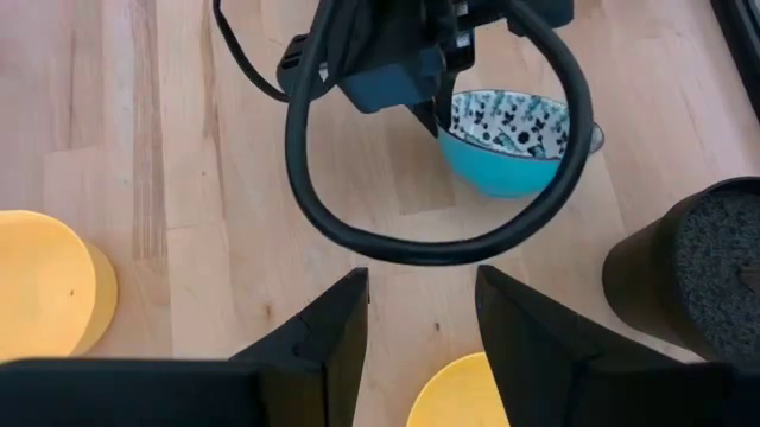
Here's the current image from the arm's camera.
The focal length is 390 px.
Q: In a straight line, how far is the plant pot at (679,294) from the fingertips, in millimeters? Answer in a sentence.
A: The distance separating the plant pot at (679,294) from the fingertips is 206 millimeters.
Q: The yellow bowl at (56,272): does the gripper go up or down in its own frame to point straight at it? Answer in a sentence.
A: For pointing at the yellow bowl at (56,272), the required vertical shift in the gripper frame is down.
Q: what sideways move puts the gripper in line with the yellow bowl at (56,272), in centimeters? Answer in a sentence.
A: In the left-right direction, the yellow bowl at (56,272) is displaced from the claw by 25.9 centimeters left.
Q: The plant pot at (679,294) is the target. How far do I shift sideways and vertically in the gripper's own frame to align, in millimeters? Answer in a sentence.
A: In the gripper frame, pointing the fingers straight at the plant pot at (679,294) calls for a shift of 167 millimeters right and 68 millimeters down.
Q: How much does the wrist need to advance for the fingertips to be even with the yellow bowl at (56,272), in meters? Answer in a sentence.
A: Depth-wise, along the approach, the yellow bowl at (56,272) lies in front of the fingers by 0.159 meters.
